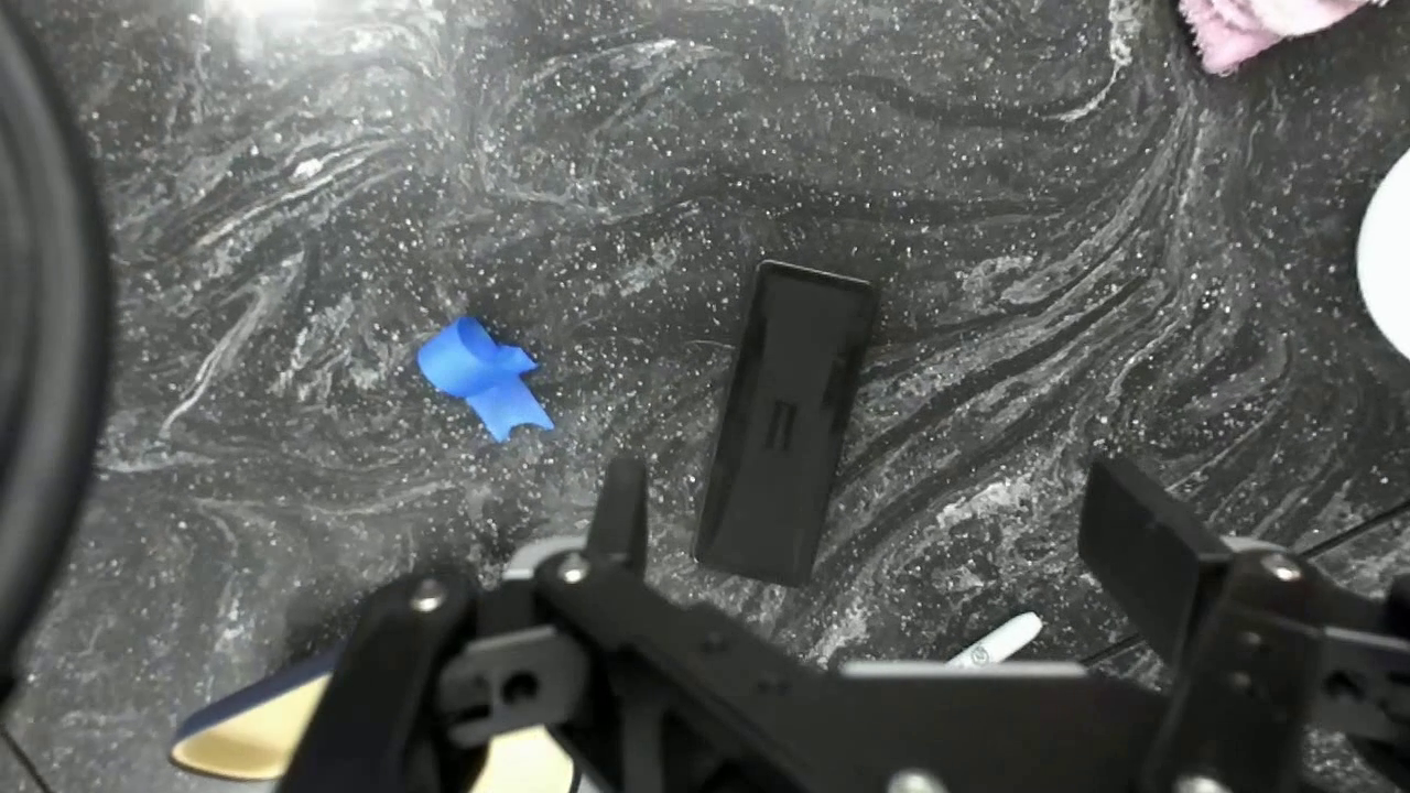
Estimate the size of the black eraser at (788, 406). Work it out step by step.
Real size ≈ 13.1 cm
Endpoints: (747, 575), (821, 271)
Apparent size = √((821 - 747)² + (575 - 271)²) = 313 px
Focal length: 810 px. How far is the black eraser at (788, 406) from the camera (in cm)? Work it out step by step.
Distance from the camera = focal length · real size / apparent size = 810 · 13.1 / 313 = 33.9 cm
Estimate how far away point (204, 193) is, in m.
0.335
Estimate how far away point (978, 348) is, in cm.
32.7
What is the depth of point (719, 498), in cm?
34.0
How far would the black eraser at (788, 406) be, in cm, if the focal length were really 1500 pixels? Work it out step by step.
Distance from the camera = focal length · real size / apparent size = 1500 · 13.1 / 313 = 62.8 cm
